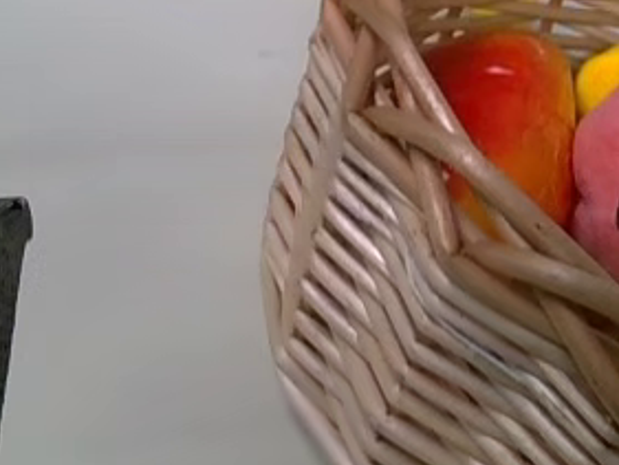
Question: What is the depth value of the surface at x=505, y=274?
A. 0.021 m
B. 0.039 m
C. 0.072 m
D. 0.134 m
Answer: D

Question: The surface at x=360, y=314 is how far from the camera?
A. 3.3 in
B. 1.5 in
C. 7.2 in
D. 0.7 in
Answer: C

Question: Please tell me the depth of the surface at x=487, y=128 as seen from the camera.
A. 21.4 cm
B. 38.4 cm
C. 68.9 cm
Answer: A

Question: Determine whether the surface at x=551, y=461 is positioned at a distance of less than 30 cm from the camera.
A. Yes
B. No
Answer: A

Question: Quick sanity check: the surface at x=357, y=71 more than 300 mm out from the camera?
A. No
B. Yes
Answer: A

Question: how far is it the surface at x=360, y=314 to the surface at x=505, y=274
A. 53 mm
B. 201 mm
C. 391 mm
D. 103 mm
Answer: A

